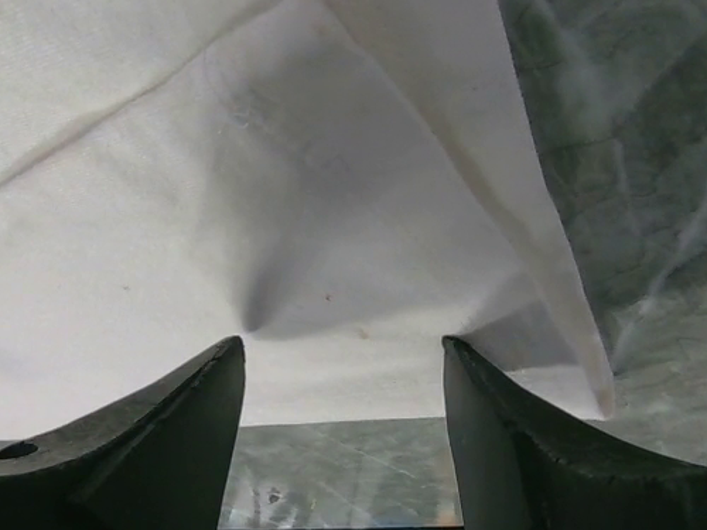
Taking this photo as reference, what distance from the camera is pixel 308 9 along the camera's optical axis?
0.263 feet

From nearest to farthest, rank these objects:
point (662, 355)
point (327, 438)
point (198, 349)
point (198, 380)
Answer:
point (198, 380)
point (662, 355)
point (198, 349)
point (327, 438)

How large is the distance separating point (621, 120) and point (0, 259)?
0.512ft

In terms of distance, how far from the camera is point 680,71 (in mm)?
78

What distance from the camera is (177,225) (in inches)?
4.96

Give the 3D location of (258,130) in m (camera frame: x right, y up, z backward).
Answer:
(-0.017, 0.024, -0.100)

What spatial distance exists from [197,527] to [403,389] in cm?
8.0

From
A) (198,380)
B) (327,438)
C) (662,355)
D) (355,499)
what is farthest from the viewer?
(355,499)

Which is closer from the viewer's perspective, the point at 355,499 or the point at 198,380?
the point at 198,380

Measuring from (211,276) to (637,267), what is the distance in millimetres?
97

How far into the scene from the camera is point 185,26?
0.086 m

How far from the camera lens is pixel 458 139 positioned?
0.094 meters

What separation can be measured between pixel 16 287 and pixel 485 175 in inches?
5.56

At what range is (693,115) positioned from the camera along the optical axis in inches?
3.26

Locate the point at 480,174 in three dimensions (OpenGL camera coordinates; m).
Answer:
(0.023, 0.016, -0.100)

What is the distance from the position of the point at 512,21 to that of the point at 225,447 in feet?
0.340

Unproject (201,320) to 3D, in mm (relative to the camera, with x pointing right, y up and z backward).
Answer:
(-43, -16, -157)

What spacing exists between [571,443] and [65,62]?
102mm

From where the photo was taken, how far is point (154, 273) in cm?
14.4

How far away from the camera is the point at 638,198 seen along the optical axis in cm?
9.8

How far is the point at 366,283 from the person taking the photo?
0.425 feet

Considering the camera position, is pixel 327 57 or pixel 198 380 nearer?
pixel 327 57
